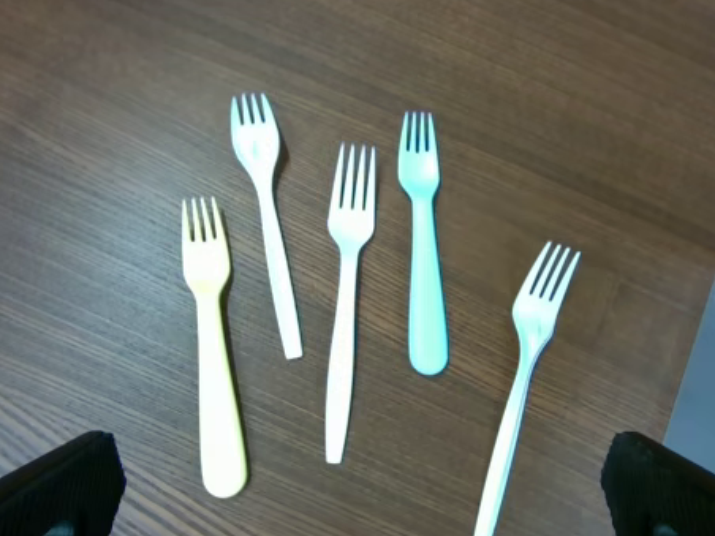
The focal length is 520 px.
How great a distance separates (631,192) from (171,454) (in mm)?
320

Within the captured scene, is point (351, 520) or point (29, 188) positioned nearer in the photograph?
point (351, 520)

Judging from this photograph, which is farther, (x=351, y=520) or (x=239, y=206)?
(x=239, y=206)

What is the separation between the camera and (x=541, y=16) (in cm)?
36.5

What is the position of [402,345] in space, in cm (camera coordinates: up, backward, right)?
(-4.4, -29.1, 2.6)

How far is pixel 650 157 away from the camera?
341 millimetres

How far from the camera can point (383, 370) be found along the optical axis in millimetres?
287

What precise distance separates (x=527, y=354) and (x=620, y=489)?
0.211 meters

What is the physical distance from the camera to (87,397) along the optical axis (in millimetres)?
269

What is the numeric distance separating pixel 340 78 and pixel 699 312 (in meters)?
0.272

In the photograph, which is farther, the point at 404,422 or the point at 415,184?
the point at 415,184

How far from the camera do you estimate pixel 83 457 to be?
0.084 meters

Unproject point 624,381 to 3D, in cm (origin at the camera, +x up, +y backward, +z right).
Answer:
(-6.7, -29.7, 15.7)

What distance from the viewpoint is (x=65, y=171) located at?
30.2 cm

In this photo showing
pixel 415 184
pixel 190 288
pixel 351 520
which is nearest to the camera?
pixel 351 520

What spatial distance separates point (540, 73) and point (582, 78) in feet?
0.102

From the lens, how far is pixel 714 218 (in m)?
0.332

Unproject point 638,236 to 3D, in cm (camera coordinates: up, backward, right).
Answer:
(2.0, -32.4, 18.0)

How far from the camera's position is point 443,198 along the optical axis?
0.319 m

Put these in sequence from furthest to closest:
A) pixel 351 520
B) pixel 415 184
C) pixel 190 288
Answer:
pixel 415 184 > pixel 190 288 > pixel 351 520

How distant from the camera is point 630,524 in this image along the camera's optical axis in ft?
0.281

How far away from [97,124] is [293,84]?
12.1 centimetres

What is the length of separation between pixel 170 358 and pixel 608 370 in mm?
250
